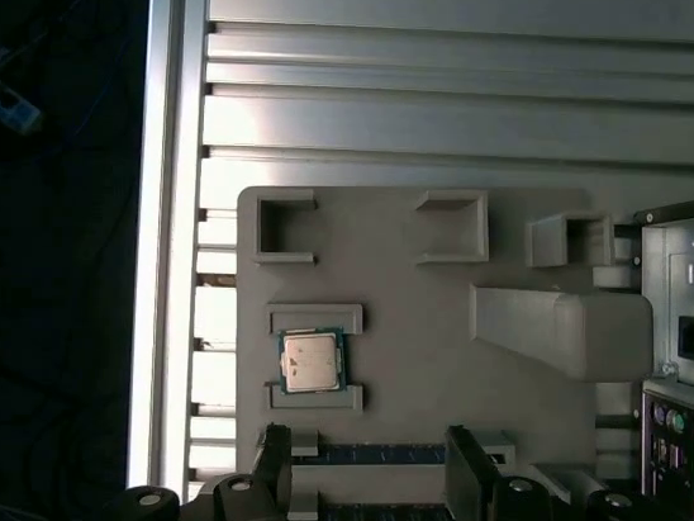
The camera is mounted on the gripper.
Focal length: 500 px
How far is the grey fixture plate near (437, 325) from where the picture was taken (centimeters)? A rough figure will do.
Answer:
30 centimeters.
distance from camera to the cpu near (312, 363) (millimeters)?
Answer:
It's about 288 millimeters away.
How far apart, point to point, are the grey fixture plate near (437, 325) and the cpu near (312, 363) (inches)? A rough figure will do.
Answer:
Best guess: 3 inches.
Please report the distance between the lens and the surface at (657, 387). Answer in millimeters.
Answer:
Depth: 291 millimeters.
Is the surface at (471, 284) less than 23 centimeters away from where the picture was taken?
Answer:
No
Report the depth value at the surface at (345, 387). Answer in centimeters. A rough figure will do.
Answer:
Approximately 29 centimeters.
